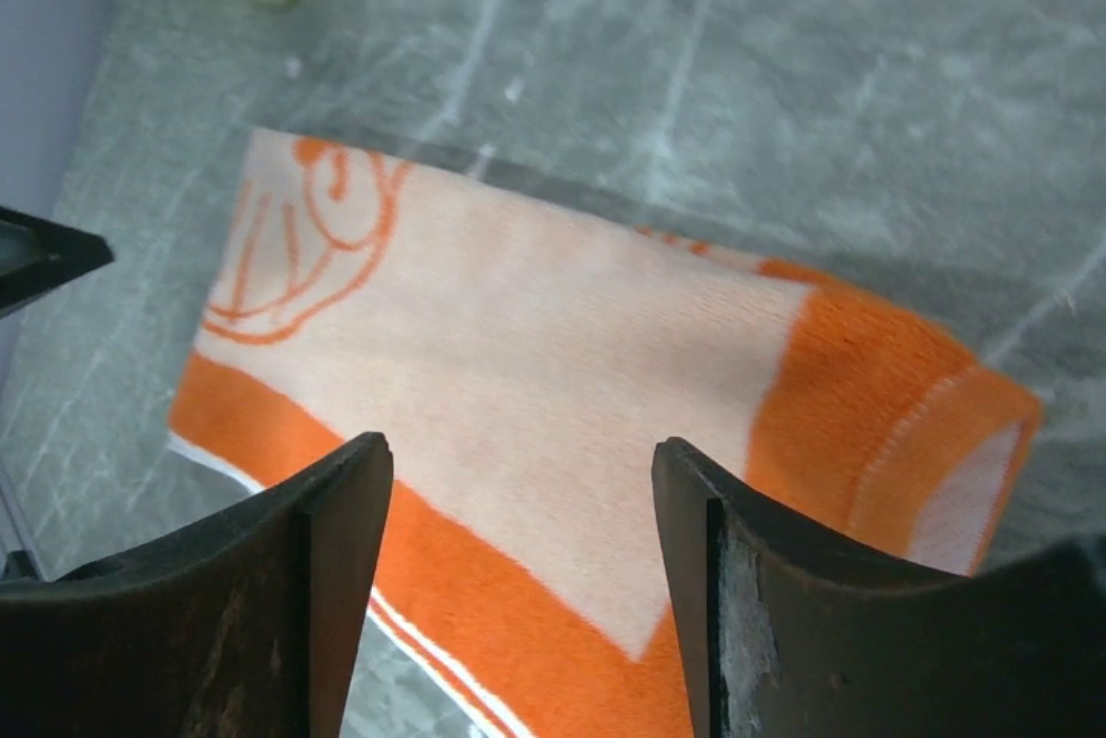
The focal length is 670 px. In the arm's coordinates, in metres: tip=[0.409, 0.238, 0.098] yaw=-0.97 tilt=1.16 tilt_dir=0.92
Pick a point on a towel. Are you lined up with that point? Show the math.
Towel: at (441, 314)
Spot straight below the gripper: (685, 461)
Error right in the picture ≈ -0.092 m
Error up in the picture ≈ 0.060 m
Picture right, in the arm's axes = (cos(yaw), sin(yaw)) = (cos(-0.97), sin(-0.97)) = (0.565, -0.825)
Picture up, in the arm's axes = (-sin(yaw), cos(yaw)) = (0.825, 0.565)
Move = error right × picture right + error up × picture up = -0.092 × (0.565, -0.825) + 0.060 × (0.825, 0.565) = (-0.002, 0.110) m
Target = tip + move = (0.409, 0.238) + (-0.002, 0.110) = (0.407, 0.348) m
Distance to move = √((-0.002)² + 0.110²) = 0.110 m
Lined up (within 0.02 m)? 0.110 ≥ 0.02, so no
